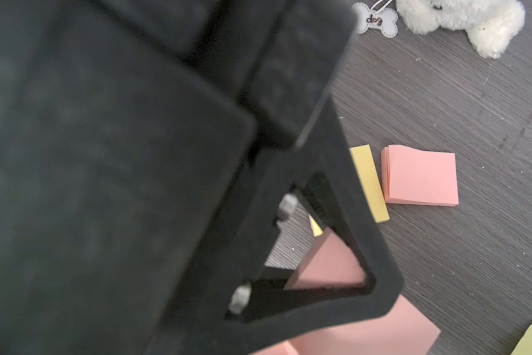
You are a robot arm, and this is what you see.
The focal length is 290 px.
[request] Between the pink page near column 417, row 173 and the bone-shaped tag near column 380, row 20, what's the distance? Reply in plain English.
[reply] The distance of the pink page near column 417, row 173 from the bone-shaped tag near column 380, row 20 is about 0.175m.
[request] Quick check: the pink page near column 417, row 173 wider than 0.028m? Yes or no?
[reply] Yes.
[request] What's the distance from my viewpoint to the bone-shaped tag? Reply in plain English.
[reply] The z-distance from the camera to the bone-shaped tag is 0.324m.
